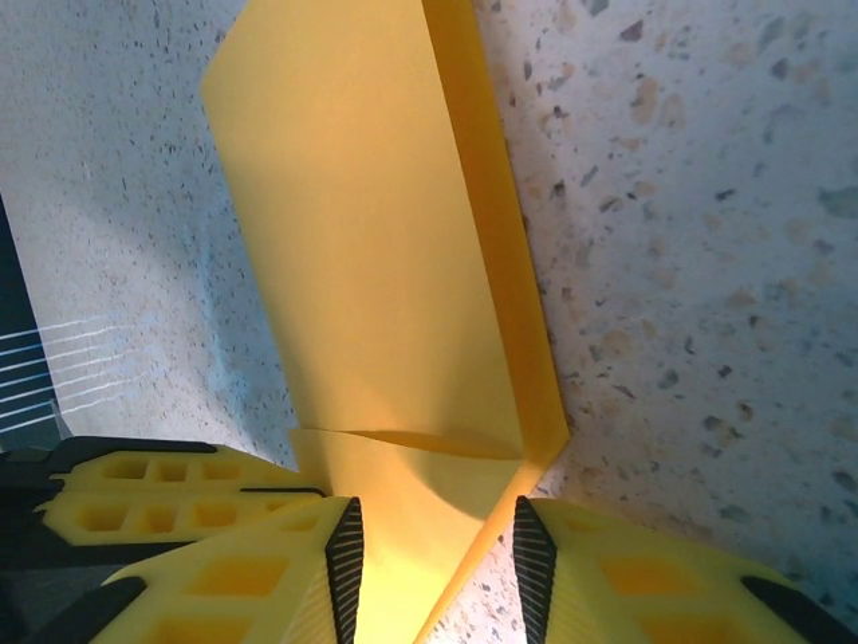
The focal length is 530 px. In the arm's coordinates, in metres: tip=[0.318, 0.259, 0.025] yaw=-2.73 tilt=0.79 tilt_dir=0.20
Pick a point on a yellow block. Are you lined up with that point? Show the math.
Yellow block: pixel (355, 124)
Spot straight below the gripper: (464, 505)
Error right in the picture ≈ -0.029 m
Error up in the picture ≈ 0.067 m
Picture right, in the arm's axes = (cos(yaw), sin(yaw)) = (cos(-2.73), sin(-2.73)) = (-0.916, -0.400)
Picture up, in the arm's axes = (-sin(yaw), cos(yaw)) = (0.400, -0.916)
Move = error right · picture right + error up · picture up = -0.029 · (-0.916, -0.400) + 0.067 · (0.400, -0.916) = (0.053, -0.050) m
Goal = tip + move = (0.318, 0.259) + (0.053, -0.050) = (0.371, 0.209) m
Length of the move = √(0.053² + (-0.050)²) = 0.073 m
Lined up (within 0.02 m)? 0.073 ≥ 0.02, so no
